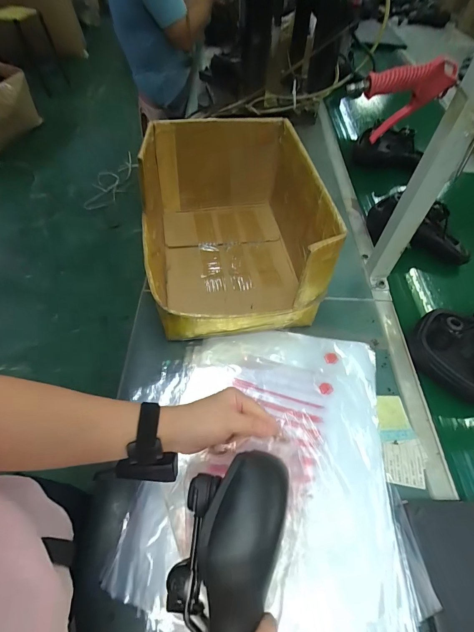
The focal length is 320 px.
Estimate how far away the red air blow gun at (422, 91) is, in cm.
46.8
